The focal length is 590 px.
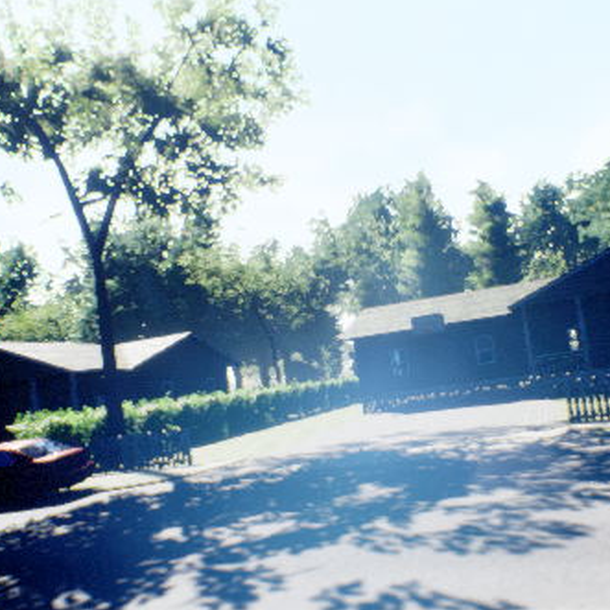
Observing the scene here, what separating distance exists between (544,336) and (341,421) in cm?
1197

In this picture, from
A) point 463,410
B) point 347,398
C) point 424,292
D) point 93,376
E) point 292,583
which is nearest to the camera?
point 292,583

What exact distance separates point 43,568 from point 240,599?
4.33m

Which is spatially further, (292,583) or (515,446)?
(515,446)

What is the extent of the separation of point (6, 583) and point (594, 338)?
28.8 m

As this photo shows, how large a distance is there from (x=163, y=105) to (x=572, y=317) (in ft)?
73.1

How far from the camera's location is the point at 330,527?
861 cm

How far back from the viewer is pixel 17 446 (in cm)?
1731

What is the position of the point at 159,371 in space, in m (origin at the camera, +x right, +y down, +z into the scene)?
(-8.75, 4.25, 38.22)

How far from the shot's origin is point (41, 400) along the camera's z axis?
128 ft

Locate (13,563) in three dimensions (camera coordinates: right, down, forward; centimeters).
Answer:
(-450, 410, 987)

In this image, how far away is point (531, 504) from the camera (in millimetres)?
7979

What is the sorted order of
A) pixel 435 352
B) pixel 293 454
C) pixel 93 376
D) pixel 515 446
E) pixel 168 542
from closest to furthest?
pixel 168 542 < pixel 515 446 < pixel 293 454 < pixel 435 352 < pixel 93 376

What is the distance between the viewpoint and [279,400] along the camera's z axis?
40346 mm

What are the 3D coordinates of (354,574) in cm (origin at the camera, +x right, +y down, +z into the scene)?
(58, 301, 641)

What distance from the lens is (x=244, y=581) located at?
22.5 ft

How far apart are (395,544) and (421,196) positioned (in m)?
66.6

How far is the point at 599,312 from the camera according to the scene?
2967 cm

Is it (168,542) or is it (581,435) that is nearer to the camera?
(168,542)

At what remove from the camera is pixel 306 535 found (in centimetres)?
842

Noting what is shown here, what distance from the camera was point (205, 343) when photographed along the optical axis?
42565 millimetres

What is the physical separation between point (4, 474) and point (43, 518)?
3753mm

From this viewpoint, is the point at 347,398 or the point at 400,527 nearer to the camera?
the point at 400,527
